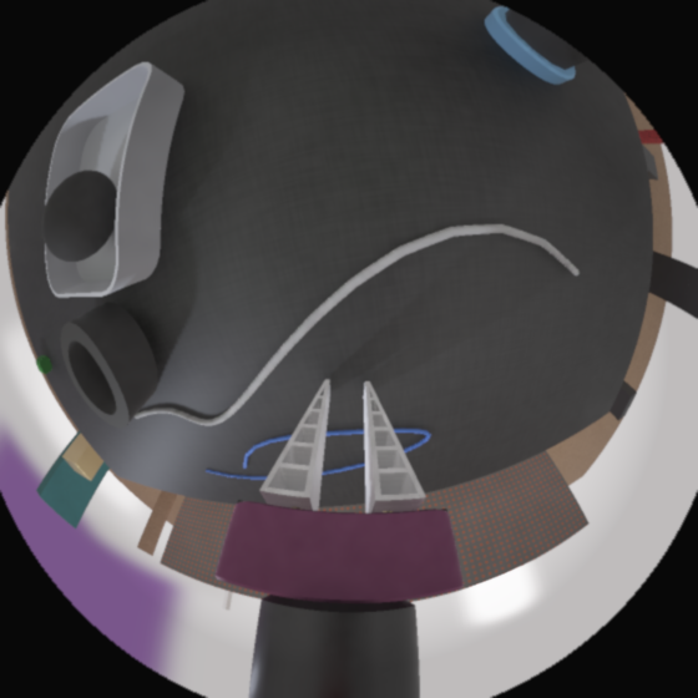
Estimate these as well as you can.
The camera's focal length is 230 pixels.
**Question:** Quick one: the point at column 298, row 120 or the point at column 395, row 362, which is farther out from the camera?
**Answer:** The more distant is the point at column 395, row 362.

**Question:** Judging from the image, how far is the point at column 571, row 368 from the point at column 358, row 185? Give it in cm.
**Answer:** roughly 26.8 cm

**Question:** Could you estimate how far the point at column 556, row 262 is from the camera? Give it in cm.
**Answer:** Estimated at 12.3 cm.

**Question:** Let me know the depth of the point at column 571, row 368. Give it in cm.
**Answer:** Roughly 17.1 cm from the viewpoint.

**Question:** Is the point at column 358, row 185 nearer the camera than the point at column 435, row 314 is? (yes/no)
**Answer:** yes

